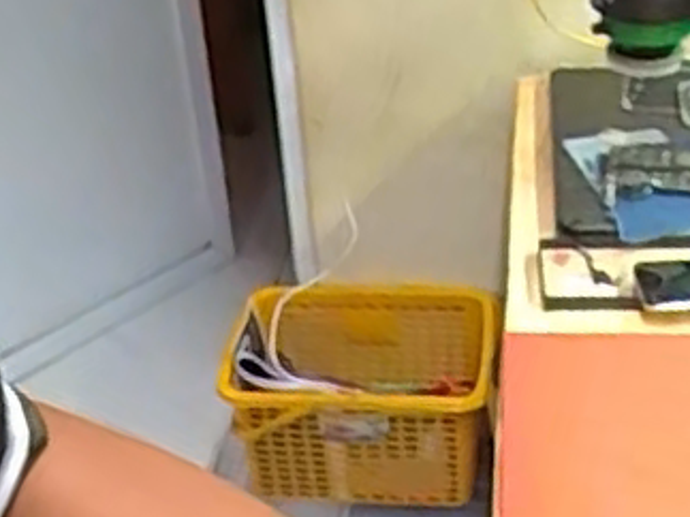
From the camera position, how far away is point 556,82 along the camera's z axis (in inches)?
52.26

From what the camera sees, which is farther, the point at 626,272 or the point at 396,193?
the point at 396,193

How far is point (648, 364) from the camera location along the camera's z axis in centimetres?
91.8

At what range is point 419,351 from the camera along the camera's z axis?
164.5cm

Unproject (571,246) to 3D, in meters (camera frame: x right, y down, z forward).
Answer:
(0.194, -0.010, 1.047)

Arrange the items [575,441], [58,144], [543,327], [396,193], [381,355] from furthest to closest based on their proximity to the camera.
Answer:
1. [58,144]
2. [381,355]
3. [396,193]
4. [543,327]
5. [575,441]

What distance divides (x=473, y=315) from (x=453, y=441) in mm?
187

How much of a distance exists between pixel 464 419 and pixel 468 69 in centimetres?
41.4

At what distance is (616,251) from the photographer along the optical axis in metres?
1.035

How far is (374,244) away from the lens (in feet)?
5.114

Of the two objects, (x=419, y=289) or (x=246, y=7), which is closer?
(x=419, y=289)

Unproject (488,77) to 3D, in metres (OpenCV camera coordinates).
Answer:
(0.155, -0.196, 1.325)

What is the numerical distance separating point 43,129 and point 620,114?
42.47 inches

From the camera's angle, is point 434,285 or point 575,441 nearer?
point 575,441

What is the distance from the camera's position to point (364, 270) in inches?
62.78

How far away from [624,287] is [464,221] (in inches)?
18.82

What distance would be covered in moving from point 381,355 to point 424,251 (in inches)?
8.17

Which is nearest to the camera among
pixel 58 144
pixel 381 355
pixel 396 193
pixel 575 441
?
pixel 575 441

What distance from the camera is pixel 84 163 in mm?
2073

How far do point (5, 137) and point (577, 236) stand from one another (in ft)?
3.825

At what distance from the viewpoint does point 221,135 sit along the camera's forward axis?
2332mm

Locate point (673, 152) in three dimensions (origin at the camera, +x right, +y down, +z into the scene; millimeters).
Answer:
(305, -98, 1121)

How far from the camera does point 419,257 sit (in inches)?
60.71
